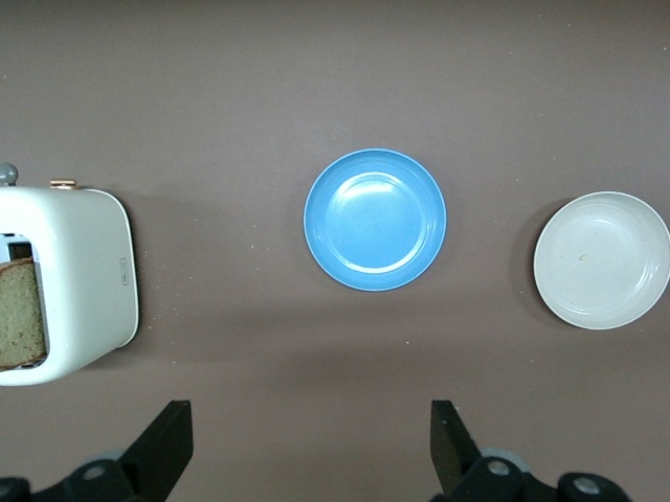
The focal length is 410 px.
how much the gripper must go left-right, up-down and front-back for touching the blue plate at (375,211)? [mm]
right by 62 millimetres; up by 88 millimetres; forward by 427 millimetres
Give me the in-plane correction for aiming the gripper at the toaster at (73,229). [mm]
left by 292 millimetres; up by 66 millimetres
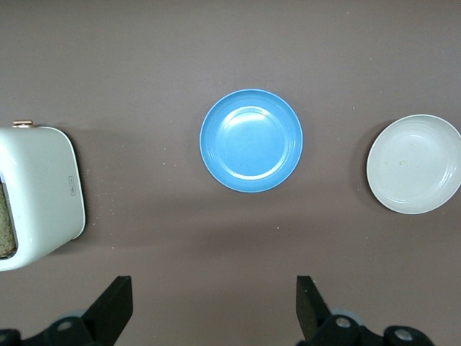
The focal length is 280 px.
how much the gripper must go left-right, up-down and front-back for touching the white toaster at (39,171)? [mm]
left by 303 millimetres; up by 45 millimetres; forward by 287 millimetres
Give me the in-plane correction for aiming the gripper at the blue plate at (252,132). [mm]
right by 48 millimetres; up by 113 millimetres
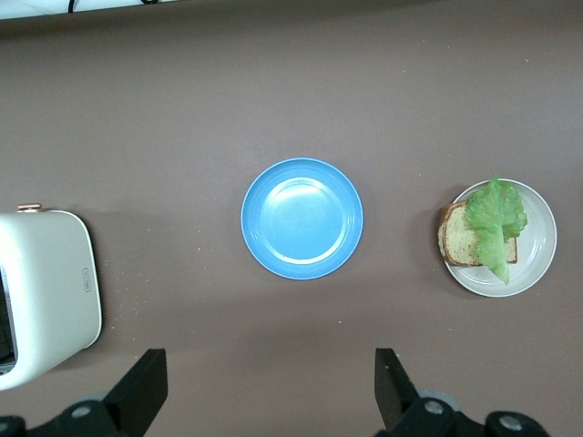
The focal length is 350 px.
how much the gripper must go left-right, up-down and front-back for touching the blue plate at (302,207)? [mm]
right by 24 millimetres; up by 50 millimetres; forward by 434 millimetres
